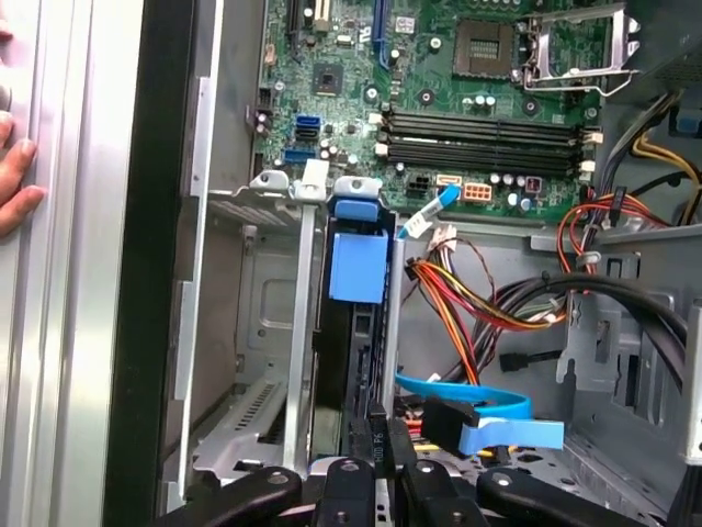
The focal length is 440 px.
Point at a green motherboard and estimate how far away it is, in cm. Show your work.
Pixel: (432, 81)
Edge pixels: (260, 94), (598, 113)
Apparent span = sqrt((598 - 260)**2 + (113 - 94)**2) = 339 px
True span ~ 24.1 cm
Depth = focal length * true span / apparent span = 440 * 24.1 / 339 = 31.3 cm
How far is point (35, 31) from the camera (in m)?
0.33
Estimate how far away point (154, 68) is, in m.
0.16
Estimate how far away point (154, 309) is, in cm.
15.7
